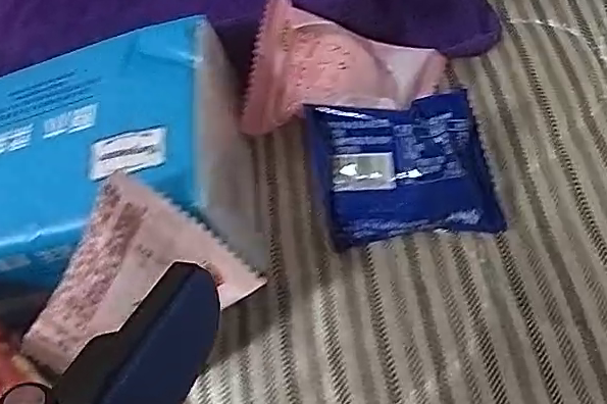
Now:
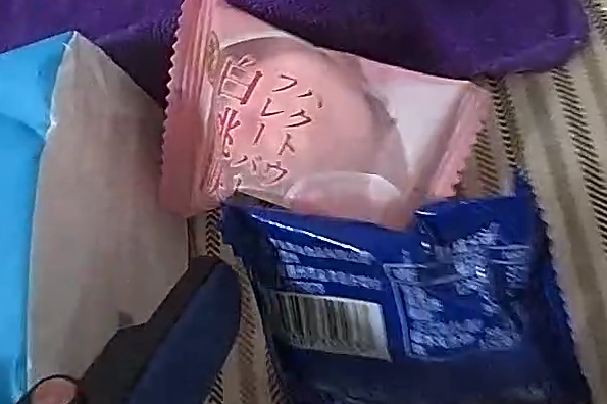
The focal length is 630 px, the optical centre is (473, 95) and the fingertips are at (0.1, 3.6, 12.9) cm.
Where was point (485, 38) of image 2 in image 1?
[440, 35]
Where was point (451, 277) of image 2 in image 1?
[429, 135]
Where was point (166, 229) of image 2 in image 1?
[245, 144]
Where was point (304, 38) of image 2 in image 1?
[341, 25]
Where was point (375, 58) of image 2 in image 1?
[379, 40]
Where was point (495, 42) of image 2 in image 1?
[448, 35]
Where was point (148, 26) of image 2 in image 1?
[240, 18]
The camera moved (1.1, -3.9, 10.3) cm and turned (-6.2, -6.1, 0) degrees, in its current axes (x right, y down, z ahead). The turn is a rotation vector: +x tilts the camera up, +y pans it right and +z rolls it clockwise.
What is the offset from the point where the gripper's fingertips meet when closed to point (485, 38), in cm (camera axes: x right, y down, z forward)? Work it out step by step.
In image 1: (440, 35)
Lens distortion: small
With the camera's turn undone = (440, 35) rotated by (6.2, 6.1, 0) degrees = (507, -35)
Shift in y = -35 - 38 = -73 px
Pixels from centre = -35 - 95 = -130 px
Depth = (focal length * move down - pixels from centre * move ahead) / shift = (630 * (-3.9) - (-130) * 10.3) / (-73) = (-2457 - (-1339)) / (-73) = -1118 / (-73) = 15.3 cm
Right of the camera = (x - centre x) * depth / focal length = (485 - 473) * 15.3 / 630 = 0.3 cm
Down from the camera = (y - centre y) * depth / focal length = (38 - 95) * 15.3 / 630 = -1.4 cm
From the fingertips = (right, down, depth) - fingertips = (0.3, -1.4, 15.3) - (0.1, 3.6, 12.9) = (0.2, -5.0, 2.4) cm
Between the fingers? no
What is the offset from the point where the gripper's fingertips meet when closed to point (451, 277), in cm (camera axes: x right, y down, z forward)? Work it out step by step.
In image 1: (429, 135)
Lens distortion: small
With the camera's turn undone = (429, 135) rotated by (6.2, 6.1, 0) degrees = (496, 67)
Shift in y = 67 - 277 = -210 px
Pixels from centre = 67 - 95 = -28 px
Depth = (focal length * move down - pixels from centre * move ahead) / shift = (630 * (-3.9) - (-28) * 10.3) / (-210) = (-2457 - (-288.4)) / (-210) = -2168.6 / (-210) = 10.3 cm
Right of the camera = (x - centre x) * depth / focal length = (451 - 473) * 10.3 / 630 = -0.4 cm
Down from the camera = (y - centre y) * depth / focal length = (277 - 95) * 10.3 / 630 = 3.0 cm
From the fingertips = (right, down, depth) - fingertips = (-0.4, 3.0, 10.3) - (0.1, 3.6, 12.9) = (-0.5, -0.6, -2.6) cm
Between the fingers? maybe
